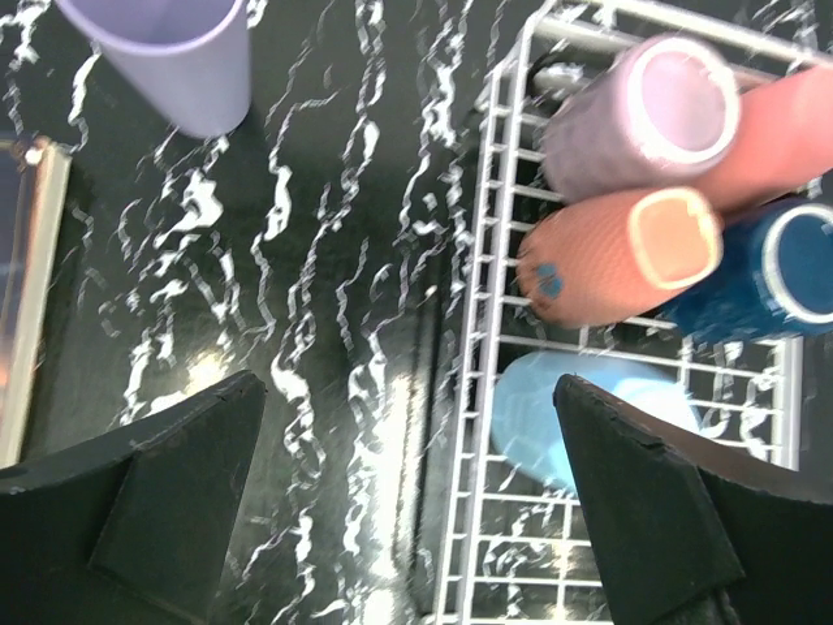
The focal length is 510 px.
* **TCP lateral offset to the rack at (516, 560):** 0.075 metres right.
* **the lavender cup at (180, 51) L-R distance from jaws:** 0.110 metres left.
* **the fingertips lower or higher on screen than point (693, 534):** Higher.
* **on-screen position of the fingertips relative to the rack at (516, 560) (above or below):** Above.
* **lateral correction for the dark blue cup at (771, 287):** 0.202 metres right.
